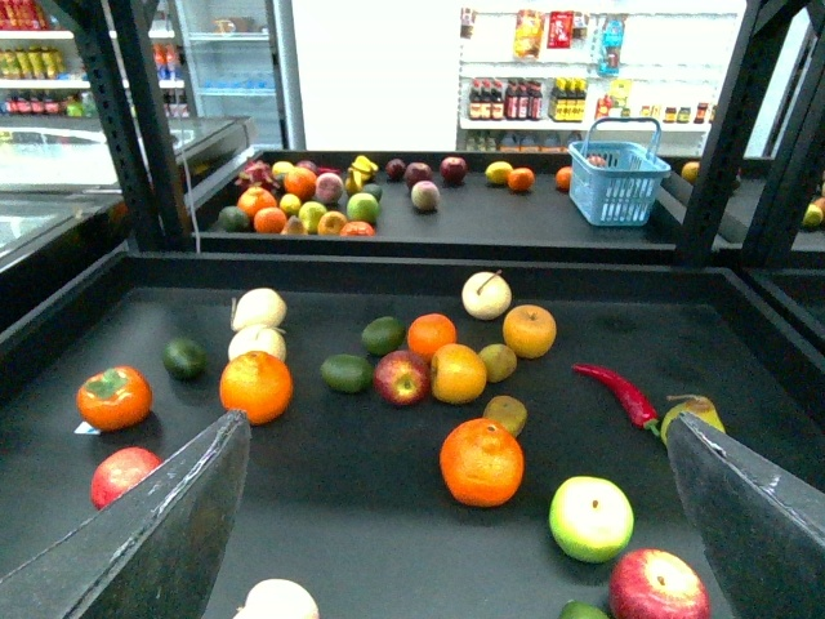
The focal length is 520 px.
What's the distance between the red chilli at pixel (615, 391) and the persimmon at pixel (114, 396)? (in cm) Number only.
70.8
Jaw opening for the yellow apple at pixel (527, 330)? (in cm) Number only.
8.5
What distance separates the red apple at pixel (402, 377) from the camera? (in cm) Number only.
71.6
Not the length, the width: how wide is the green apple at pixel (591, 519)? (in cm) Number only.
8.7
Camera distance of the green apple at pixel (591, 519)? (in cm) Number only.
52.4
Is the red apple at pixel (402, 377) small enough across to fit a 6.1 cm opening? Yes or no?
no
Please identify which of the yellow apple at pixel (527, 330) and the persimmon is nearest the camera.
persimmon
